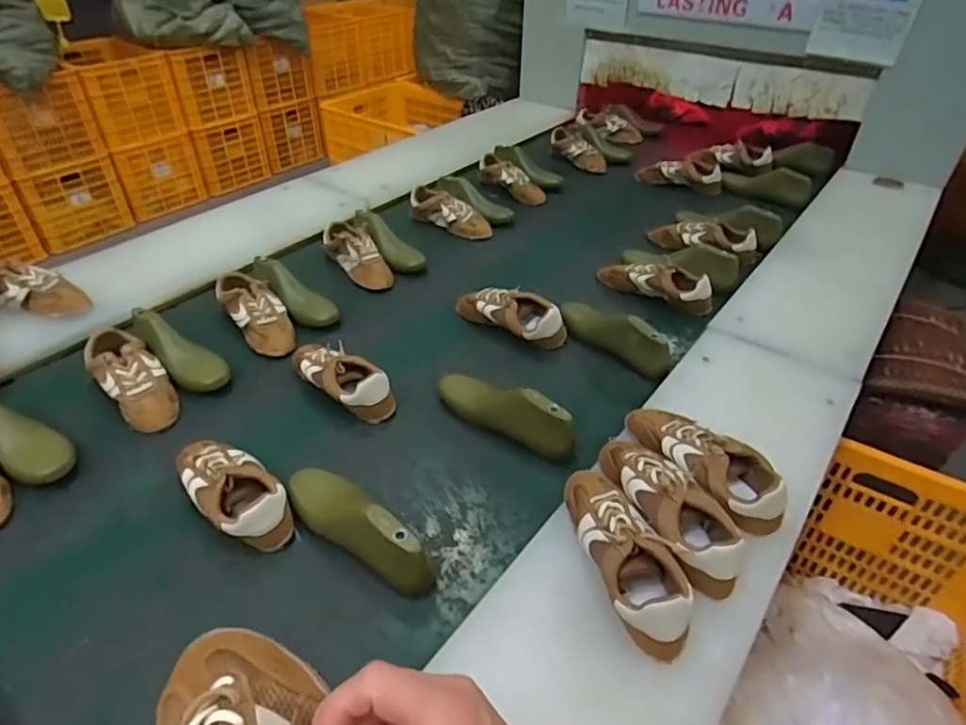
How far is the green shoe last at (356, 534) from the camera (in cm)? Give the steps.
Edges: (289, 477), (436, 580)
Real span parallel to the image plane: about 21.3 cm
Span in pixels = sqrt((436 - 289)^2 + (580 - 477)^2) = 179 px
Focal length: about 590 px
Distance from the camera = focal length * real span / span in pixels = 590 * 21.3 / 179 = 70.2 cm
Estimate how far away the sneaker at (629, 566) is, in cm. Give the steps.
Edges: (576, 471), (679, 655)
Real span parallel to the image plane: about 22.8 cm
Span in pixels = sqrt((679 - 576)^2 + (655 - 471)^2) = 211 px
Distance from the camera = focal length * real span / span in pixels = 590 * 22.8 / 211 = 63.8 cm
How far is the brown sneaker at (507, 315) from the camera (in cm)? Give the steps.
Edges: (459, 298), (566, 339)
Real span parallel to the image plane: about 20.6 cm
Span in pixels = sqrt((566 - 459)^2 + (339 - 298)^2) = 115 px
Distance from the camera = focal length * real span / span in pixels = 590 * 20.6 / 115 = 105.7 cm
